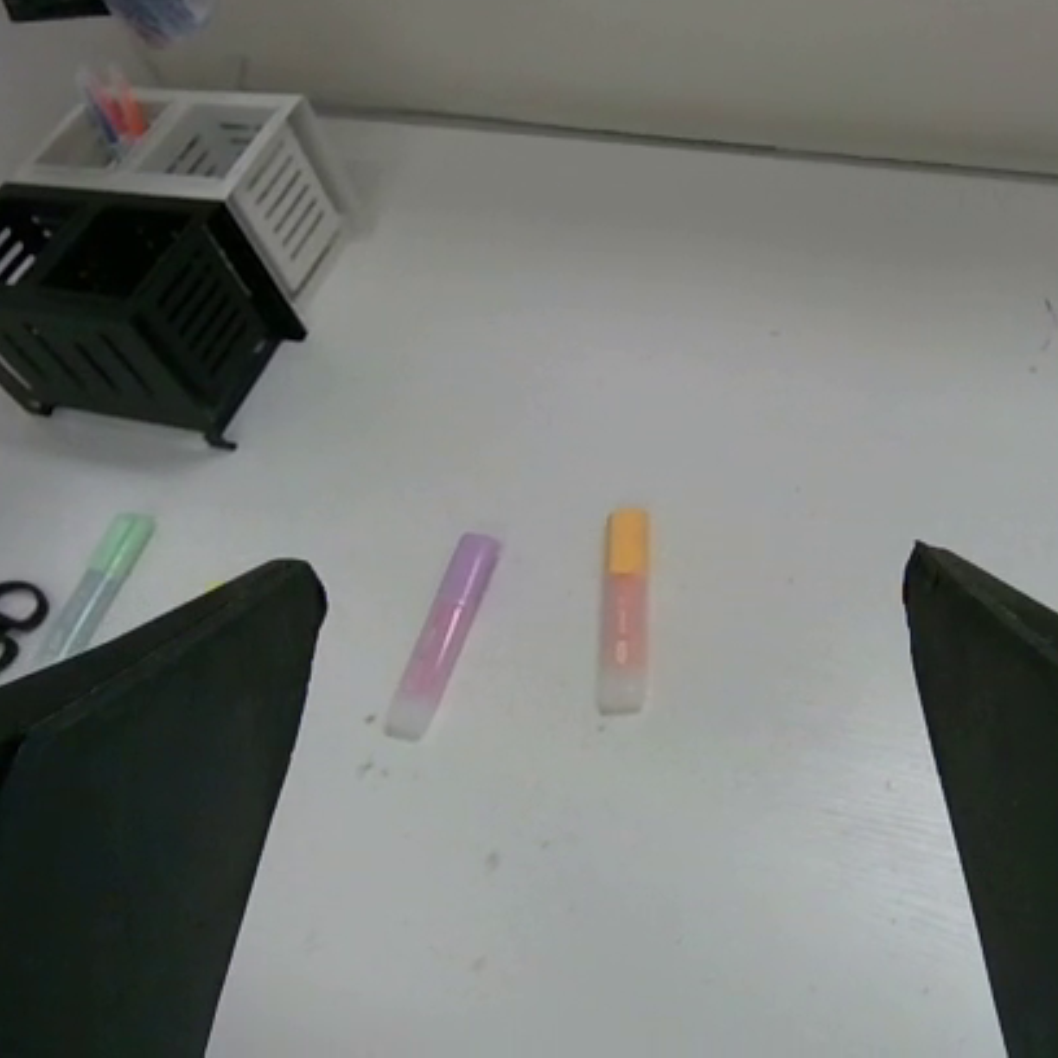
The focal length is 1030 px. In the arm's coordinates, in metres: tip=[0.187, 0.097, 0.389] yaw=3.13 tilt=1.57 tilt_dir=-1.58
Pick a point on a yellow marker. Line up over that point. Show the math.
Yellow marker: at (621, 693)
Where the gripper would land: (788, 1038)
Gap right in the image ≈ -0.072 m
Gap up in the image ≈ 0.161 m
Image right, in the arm's axes = (cos(yaw), sin(yaw)) = (cos(3.13), sin(3.13)) = (-1.000, 0.012)
Image up, in the arm's axes = (-sin(yaw), cos(yaw)) = (-0.012, -1.000)
Move = gap right × image right + gap up × image up = -0.072 × (-1.000, 0.012) + 0.161 × (-0.012, -1.000) = (0.070, -0.162) m
New position = tip + move = (0.187, 0.097) + (0.070, -0.162) = (0.257, -0.065) m
Distance to move = √(0.070² + (-0.162)²) = 0.176 m
Lined up before the move (within 0.02 m)? 0.176 ≥ 0.02, so no
